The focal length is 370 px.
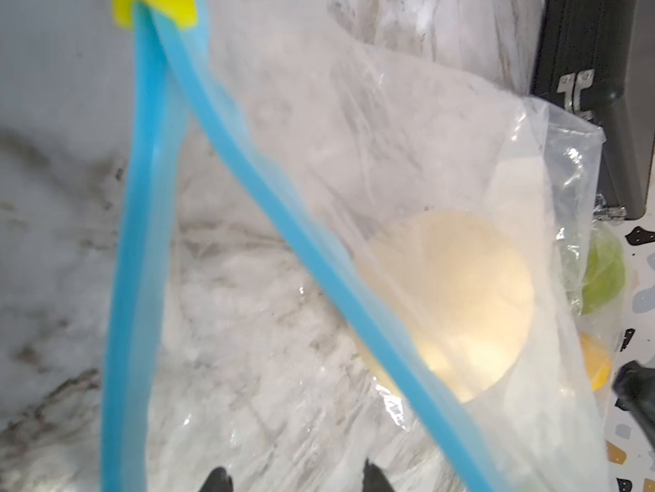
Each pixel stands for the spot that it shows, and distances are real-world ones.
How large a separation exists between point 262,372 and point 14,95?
110 mm

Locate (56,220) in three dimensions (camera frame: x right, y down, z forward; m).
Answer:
(-0.070, -0.006, 0.091)

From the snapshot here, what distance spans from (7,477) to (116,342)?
0.126ft

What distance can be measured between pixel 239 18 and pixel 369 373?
16.1cm

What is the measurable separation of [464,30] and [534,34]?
14.0cm

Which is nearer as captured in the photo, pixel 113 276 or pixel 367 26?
pixel 113 276

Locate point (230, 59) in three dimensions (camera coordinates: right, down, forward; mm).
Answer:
(-33, -58, 127)

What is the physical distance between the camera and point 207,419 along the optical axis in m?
0.126

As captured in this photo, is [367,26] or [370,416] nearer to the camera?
[367,26]

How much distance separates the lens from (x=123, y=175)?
0.103 m

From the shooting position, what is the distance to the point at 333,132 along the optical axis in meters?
0.167

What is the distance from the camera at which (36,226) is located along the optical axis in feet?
0.289

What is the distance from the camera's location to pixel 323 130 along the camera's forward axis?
0.532ft

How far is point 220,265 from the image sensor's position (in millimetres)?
128

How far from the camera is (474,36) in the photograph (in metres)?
0.263

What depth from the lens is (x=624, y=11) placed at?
1.052 ft

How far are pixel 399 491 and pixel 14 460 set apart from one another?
0.213m

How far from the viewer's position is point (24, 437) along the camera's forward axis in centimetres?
8.7

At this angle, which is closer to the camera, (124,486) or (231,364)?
(124,486)

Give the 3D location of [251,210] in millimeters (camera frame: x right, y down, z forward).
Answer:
(-28, -12, 137)

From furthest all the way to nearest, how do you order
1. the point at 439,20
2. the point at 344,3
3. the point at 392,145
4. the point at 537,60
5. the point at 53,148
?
the point at 537,60
the point at 439,20
the point at 392,145
the point at 344,3
the point at 53,148

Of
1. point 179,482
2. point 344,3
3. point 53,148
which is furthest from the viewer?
point 344,3

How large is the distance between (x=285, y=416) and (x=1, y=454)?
0.097 metres
